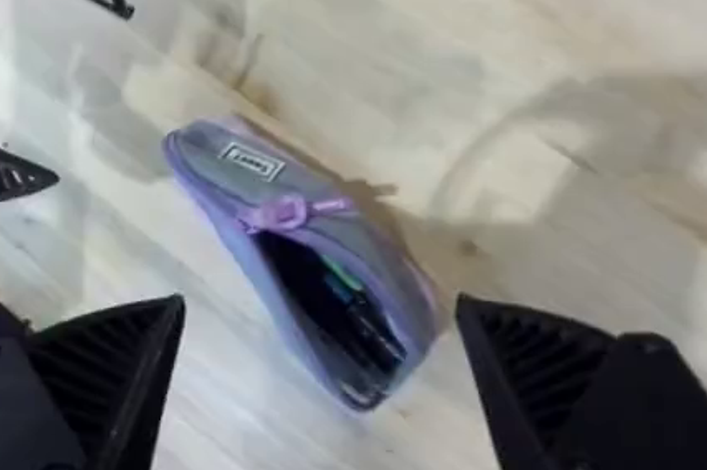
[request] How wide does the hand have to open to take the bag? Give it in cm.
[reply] 7.3 cm.
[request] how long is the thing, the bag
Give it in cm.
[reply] 21.3 cm.
